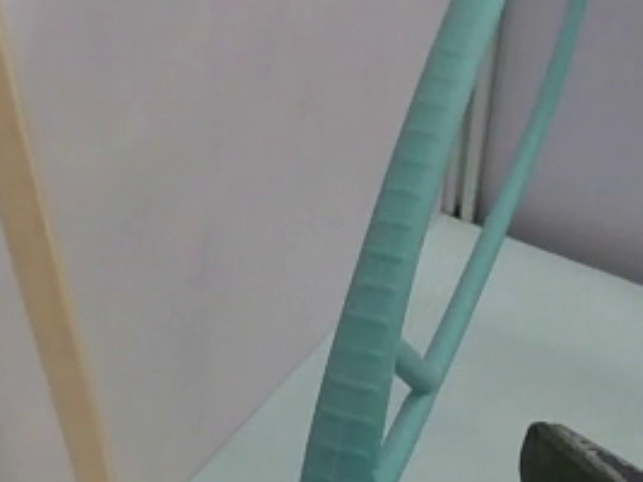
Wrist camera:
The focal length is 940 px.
Where along the depth axis is point (593, 213), counting from the camera?
[1] 19.8 inches
[2] 33.0 inches
Answer: 2
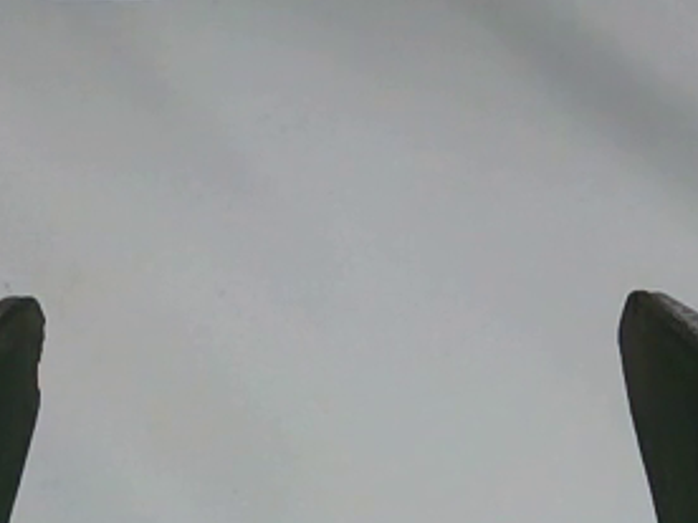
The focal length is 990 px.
Where along the depth axis is point (524, 453), counting from the camera?
[1] 27.7 inches
[2] 19.0 inches
Answer: 2
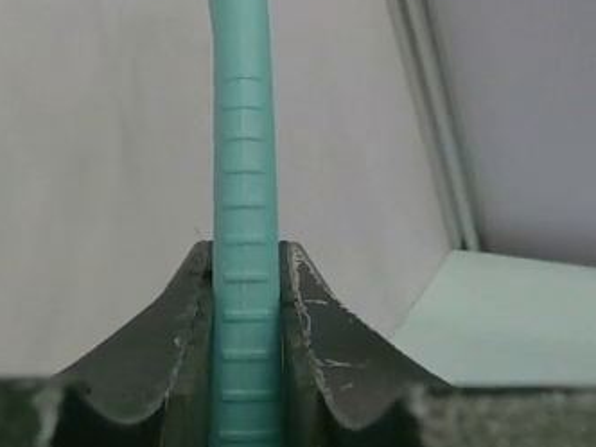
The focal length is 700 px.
Where along the depth axis is point (149, 406), counting from the camera?
[1] 2.6 inches
[2] 0.6 inches
[3] 0.3 inches
[4] 1.2 inches
Answer: 1
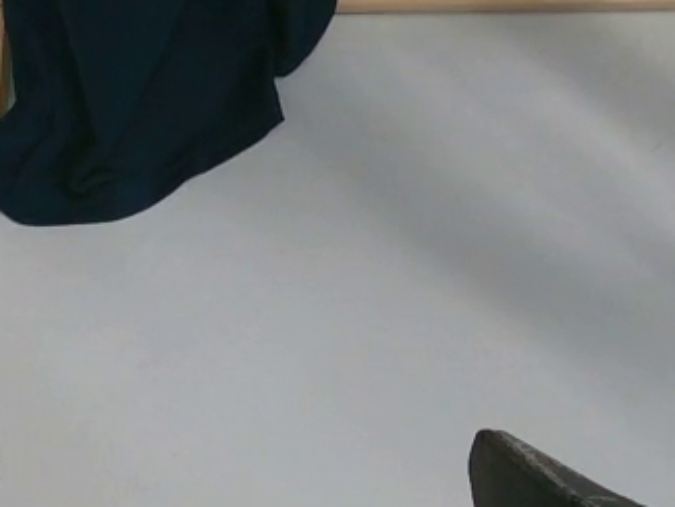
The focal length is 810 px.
Where along the depth axis is point (447, 279), counting from the camera?
[1] 10.8 inches
[2] 5.3 inches
[3] 22.2 inches
Answer: 3
